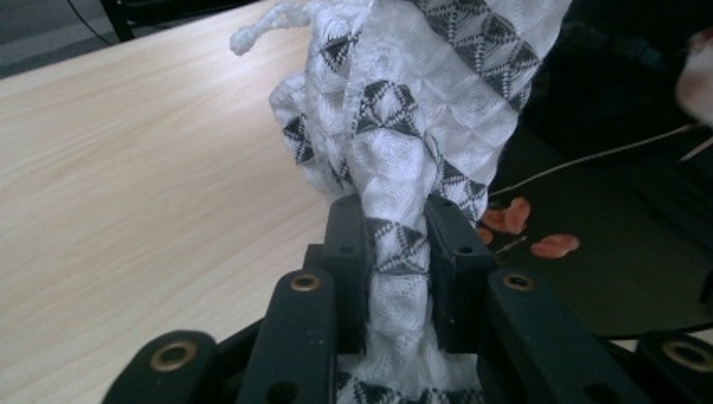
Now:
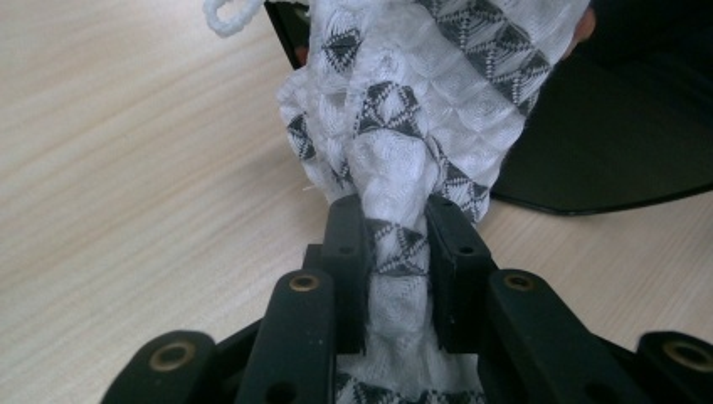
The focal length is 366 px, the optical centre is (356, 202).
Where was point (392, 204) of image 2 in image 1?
moved
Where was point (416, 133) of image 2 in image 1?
moved
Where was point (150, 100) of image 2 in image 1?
[258, 239]
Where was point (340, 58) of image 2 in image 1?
moved
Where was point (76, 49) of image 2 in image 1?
[207, 198]
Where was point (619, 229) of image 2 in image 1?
hidden
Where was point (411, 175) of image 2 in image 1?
moved
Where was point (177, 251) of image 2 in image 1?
hidden
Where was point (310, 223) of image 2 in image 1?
hidden
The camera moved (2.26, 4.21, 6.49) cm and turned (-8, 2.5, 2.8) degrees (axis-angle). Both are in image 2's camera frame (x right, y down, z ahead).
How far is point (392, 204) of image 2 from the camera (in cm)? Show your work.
In image 1: it moved, so can't triangulate
Depth by eye ≈ 8.4 cm
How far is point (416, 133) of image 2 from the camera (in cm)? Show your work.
In image 1: it moved, so can't triangulate
Depth by eye ≈ 8.7 cm
